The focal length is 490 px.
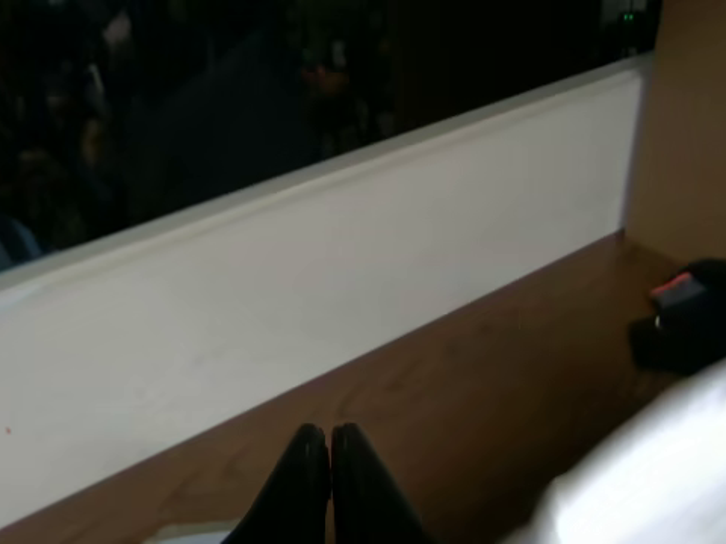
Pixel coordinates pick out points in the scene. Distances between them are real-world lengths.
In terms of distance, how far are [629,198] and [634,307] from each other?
11.54 inches

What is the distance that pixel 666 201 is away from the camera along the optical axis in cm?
106.1

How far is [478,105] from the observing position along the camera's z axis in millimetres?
929

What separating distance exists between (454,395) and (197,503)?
448 millimetres

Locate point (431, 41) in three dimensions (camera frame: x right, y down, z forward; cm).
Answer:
(11.4, -38.8, 83.3)

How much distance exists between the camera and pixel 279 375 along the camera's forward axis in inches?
34.29

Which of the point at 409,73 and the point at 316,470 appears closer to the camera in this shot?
the point at 316,470

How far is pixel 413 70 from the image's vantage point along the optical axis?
0.836 m

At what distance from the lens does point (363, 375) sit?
910mm

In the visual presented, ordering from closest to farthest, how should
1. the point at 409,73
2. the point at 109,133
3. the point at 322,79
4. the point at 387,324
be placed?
1. the point at 109,133
2. the point at 322,79
3. the point at 409,73
4. the point at 387,324

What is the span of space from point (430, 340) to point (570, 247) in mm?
422

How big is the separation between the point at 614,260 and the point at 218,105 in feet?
2.912

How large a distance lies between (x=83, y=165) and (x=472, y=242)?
2.238ft

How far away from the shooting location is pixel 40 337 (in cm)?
63.5

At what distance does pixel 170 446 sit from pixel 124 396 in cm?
14.0

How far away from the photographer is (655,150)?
1.039 metres

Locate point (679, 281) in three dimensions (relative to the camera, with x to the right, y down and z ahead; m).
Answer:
(0.587, 0.018, 0.950)

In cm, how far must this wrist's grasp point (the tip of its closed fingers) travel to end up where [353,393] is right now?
80.4

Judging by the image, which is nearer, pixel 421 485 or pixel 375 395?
pixel 421 485

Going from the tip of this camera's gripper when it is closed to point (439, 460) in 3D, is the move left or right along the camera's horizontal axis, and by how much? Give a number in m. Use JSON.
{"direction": "right", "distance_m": 0.121}

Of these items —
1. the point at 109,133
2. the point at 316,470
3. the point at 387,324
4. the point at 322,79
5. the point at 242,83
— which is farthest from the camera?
the point at 387,324

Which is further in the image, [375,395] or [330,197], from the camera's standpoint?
[375,395]

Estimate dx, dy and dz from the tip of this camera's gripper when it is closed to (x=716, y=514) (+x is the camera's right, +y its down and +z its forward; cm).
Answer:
(20.4, 10.2, 19.2)

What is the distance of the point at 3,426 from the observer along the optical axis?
2.161ft

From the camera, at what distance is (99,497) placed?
0.750 m

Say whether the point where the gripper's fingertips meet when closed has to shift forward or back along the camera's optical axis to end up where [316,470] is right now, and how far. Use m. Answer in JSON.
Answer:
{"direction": "back", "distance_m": 0.023}

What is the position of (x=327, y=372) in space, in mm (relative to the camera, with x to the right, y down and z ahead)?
(-69, 190, 927)
